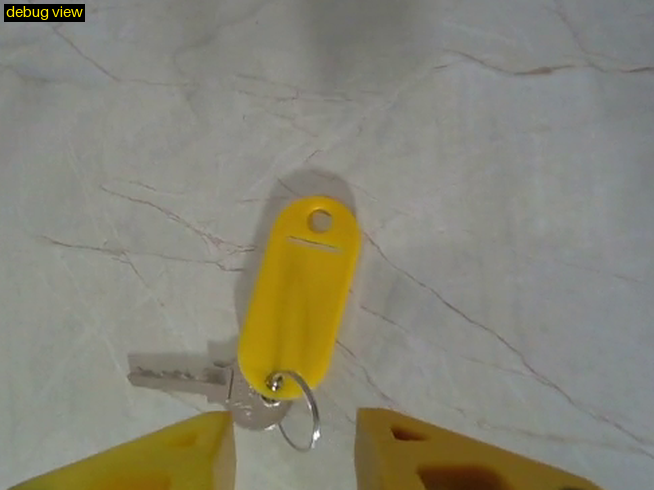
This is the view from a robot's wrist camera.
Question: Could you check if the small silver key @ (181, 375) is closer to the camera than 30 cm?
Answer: yes

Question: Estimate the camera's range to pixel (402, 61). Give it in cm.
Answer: about 13.4 cm

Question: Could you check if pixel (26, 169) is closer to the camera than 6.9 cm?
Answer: no

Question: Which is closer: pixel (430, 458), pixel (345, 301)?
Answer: pixel (430, 458)

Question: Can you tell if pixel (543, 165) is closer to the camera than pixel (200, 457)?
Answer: no

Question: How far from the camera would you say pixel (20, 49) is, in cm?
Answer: about 15.4 cm

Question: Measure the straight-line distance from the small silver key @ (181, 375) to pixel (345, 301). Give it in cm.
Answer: about 4.5 cm

